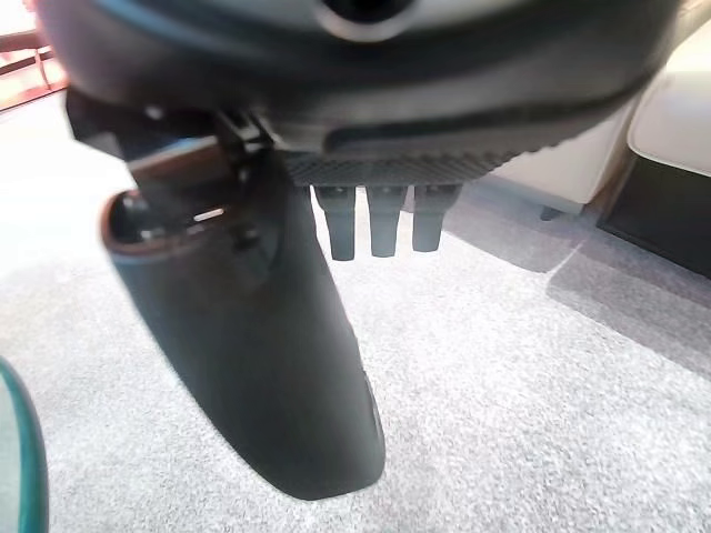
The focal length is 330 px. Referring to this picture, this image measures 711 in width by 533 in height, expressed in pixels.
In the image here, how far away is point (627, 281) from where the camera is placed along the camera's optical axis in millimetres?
566

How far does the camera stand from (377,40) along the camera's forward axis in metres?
0.043

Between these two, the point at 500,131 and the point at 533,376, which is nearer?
the point at 500,131

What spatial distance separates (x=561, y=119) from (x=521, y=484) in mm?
453

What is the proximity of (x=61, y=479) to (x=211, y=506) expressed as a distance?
0.244 meters

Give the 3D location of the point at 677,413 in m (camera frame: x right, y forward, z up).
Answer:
(0.398, 0.411, -0.170)

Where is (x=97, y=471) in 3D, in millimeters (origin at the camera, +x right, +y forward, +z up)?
(-373, 483, -282)

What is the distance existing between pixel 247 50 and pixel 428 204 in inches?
3.19

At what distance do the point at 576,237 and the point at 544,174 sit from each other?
0.564 ft

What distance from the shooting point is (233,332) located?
0.062 m

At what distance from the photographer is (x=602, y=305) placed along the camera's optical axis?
0.540 m

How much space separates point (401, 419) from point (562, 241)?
47.5 cm

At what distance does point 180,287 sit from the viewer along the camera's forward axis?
0.184 ft

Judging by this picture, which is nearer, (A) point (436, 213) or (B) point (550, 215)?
(A) point (436, 213)

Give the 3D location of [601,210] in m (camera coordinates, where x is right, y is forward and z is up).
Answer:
(0.424, 0.580, 0.114)

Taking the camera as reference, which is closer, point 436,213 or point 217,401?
point 217,401

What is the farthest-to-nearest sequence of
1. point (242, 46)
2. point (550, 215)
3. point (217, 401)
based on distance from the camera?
point (550, 215), point (217, 401), point (242, 46)

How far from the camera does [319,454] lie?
77mm

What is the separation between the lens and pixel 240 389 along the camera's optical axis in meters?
0.066

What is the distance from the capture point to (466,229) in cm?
72.9

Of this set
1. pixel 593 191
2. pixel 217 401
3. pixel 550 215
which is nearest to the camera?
pixel 217 401

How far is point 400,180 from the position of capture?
80 mm

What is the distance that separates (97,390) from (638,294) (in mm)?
918
